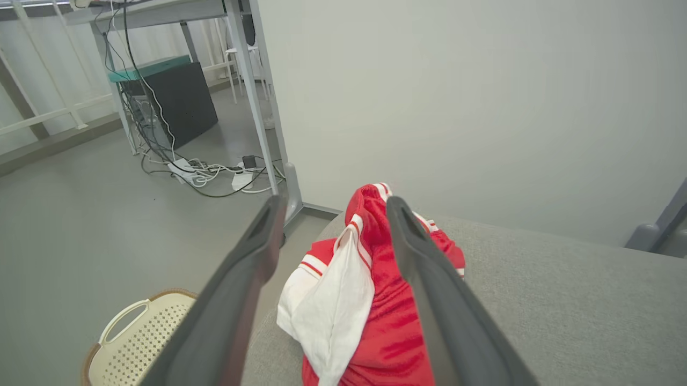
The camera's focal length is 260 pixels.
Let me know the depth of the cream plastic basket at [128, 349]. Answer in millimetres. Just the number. 563
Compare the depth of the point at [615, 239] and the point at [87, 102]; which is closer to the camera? point at [615, 239]
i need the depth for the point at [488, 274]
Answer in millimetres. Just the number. 343
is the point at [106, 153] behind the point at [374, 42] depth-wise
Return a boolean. True
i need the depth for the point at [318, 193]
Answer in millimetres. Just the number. 980
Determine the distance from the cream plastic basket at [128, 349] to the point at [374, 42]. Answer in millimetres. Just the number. 900
